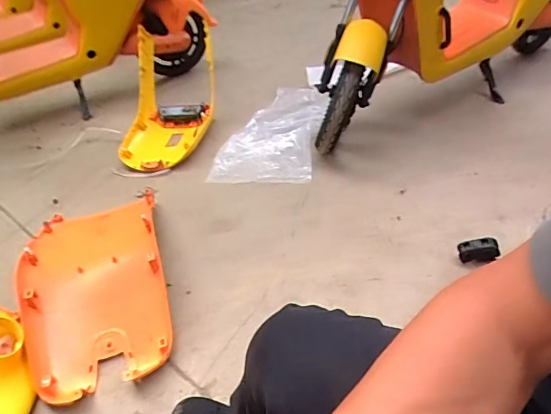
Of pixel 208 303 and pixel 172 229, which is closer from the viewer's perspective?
pixel 208 303

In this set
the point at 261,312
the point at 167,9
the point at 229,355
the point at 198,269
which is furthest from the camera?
the point at 167,9

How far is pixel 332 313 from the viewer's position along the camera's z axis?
373mm

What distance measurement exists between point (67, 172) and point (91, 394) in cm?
100.2

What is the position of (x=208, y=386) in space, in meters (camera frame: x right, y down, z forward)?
(-0.130, 0.348, 0.851)

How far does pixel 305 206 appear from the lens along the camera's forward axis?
1.29m

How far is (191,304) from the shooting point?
3.406ft

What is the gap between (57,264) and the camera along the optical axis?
3.479 feet

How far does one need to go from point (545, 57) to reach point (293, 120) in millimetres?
1252

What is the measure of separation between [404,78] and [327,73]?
665 millimetres

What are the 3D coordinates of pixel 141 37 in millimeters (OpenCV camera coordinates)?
(-571, -723, 1871)

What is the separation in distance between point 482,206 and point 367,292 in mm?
461

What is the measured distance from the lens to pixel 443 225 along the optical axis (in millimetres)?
1167

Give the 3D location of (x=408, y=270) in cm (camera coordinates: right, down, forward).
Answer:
(31.8, 15.2, 105.0)

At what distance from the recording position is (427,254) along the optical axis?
1.10 m

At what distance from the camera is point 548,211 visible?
1149 mm

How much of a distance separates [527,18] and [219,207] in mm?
1376

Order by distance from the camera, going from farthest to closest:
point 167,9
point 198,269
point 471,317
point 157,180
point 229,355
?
point 167,9 > point 157,180 > point 198,269 > point 229,355 > point 471,317

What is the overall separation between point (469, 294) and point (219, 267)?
91.9cm

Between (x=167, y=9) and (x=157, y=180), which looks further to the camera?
(x=167, y=9)

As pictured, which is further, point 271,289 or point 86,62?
point 86,62

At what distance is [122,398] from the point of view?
2.870 ft

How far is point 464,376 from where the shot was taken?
26.4 cm
